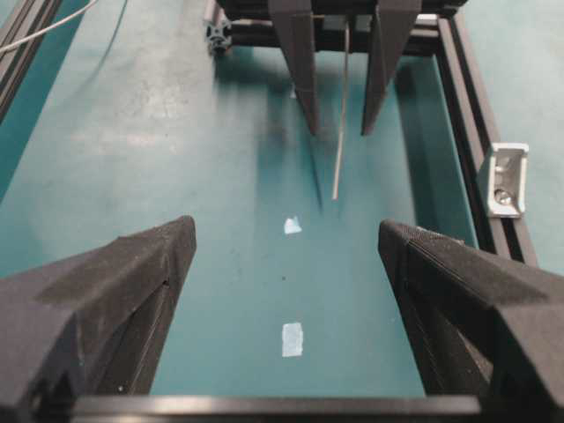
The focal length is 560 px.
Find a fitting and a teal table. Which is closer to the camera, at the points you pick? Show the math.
Fitting: pixel (504, 179), depth ≈ 30.0 cm
Teal table: pixel (159, 132), depth ≈ 37.7 cm
Compare the depths: 30.0 < 37.7
Answer: fitting
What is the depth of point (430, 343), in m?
0.130
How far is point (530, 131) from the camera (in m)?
0.389
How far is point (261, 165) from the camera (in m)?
0.361
